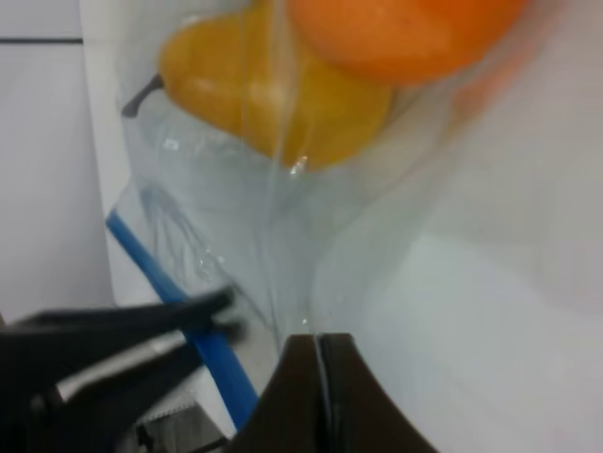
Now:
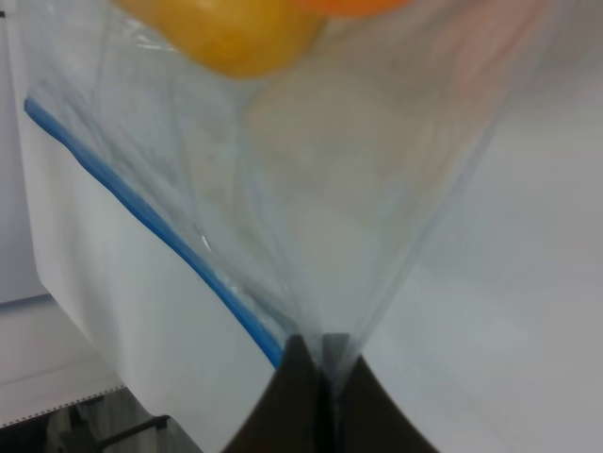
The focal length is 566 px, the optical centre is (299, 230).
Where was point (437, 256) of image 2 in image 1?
[554, 283]
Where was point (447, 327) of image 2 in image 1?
[565, 361]
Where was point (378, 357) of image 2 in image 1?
[482, 390]
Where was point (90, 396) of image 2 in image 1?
[159, 413]
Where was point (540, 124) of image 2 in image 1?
out of view
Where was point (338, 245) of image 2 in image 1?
[435, 270]
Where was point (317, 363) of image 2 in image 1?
on the gripper
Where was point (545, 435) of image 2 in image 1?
out of view
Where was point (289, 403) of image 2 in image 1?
on the gripper
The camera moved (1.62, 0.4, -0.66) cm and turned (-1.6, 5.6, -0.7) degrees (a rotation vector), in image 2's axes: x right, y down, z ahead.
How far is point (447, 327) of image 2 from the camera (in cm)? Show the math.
Same point in image 1: (565, 361)
Lens distortion: small
Corrected for the turn = (565, 361) rotated by (1.6, -5.6, 0.7) degrees = (497, 342)
Disparity in x = 497 − 447 = 50 px
Pixels from centre = 497 − 299 = 198 px
Depth = (focal length × move right − pixels from centre × move ahead) / disparity = (566 × 1.62 − 198 × (-0.66)) / 50 = (916.92 − (-130.68)) / 50 = 1047.6 / 50 = 21.0 cm
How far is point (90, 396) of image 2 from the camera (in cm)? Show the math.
Same point in image 1: (159, 413)
Lens distortion: small
Corrected for the turn = (159, 413) rotated by (1.6, -5.6, 0.7) degrees = (98, 399)
Disparity in x = 98 − 90 = 8 px, too small to triangulate
Depth ≈ 123.0 cm
